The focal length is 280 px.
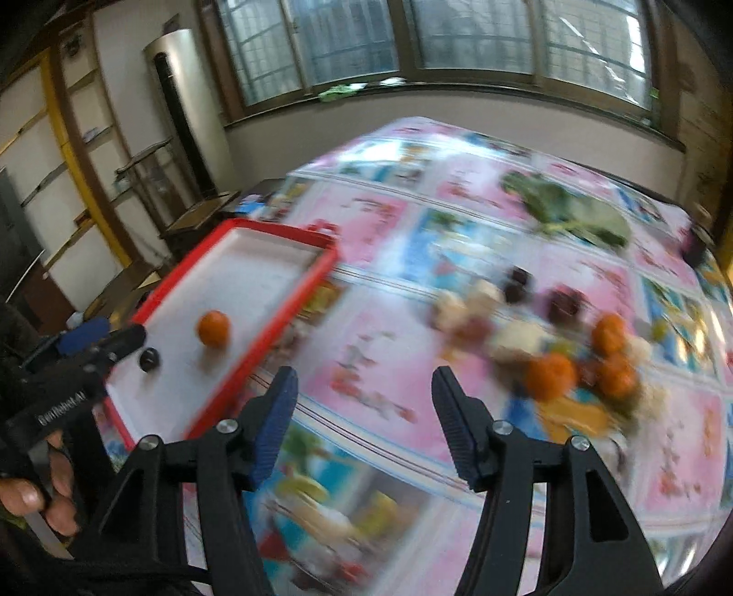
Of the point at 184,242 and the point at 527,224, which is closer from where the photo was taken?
the point at 527,224

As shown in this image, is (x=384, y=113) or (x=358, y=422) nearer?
(x=358, y=422)

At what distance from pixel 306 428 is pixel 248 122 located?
1988mm

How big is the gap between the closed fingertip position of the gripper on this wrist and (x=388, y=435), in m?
0.075

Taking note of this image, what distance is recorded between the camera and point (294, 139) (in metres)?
1.467

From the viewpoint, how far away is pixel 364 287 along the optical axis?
281 mm

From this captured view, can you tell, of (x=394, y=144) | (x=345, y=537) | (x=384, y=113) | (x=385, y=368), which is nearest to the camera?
(x=345, y=537)

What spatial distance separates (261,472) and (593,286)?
31.8 cm

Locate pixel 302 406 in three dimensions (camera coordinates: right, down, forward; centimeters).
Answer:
(-4.7, 8.0, 20.3)

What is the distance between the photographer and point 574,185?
1.047 ft

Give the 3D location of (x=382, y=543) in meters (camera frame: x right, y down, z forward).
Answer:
(0.012, 0.147, 0.125)

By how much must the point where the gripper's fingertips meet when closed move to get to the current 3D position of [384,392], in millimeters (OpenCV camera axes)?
(14, 30, 72)

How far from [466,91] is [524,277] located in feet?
3.746

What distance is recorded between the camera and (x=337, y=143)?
4.520ft

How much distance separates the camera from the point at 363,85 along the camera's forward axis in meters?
1.133

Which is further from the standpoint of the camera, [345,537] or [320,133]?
[320,133]

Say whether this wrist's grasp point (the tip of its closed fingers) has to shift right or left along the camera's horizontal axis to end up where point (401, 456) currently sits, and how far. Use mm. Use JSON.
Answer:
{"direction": "right", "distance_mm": 24}

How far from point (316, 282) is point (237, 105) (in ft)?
6.726

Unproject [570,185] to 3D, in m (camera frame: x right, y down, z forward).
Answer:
(0.318, -0.178, 0.318)

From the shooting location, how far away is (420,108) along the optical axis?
1052mm

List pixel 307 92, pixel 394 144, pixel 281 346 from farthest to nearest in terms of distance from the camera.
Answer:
pixel 307 92 → pixel 394 144 → pixel 281 346

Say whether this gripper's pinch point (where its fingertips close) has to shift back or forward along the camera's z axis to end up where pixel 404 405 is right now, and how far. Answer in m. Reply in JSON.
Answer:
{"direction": "forward", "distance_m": 0.062}

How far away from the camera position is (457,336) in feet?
0.727

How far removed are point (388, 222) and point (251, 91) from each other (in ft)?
6.826

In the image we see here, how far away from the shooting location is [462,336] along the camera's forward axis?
0.221 m

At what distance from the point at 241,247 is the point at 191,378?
0.658 ft

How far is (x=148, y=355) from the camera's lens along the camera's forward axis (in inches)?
9.20
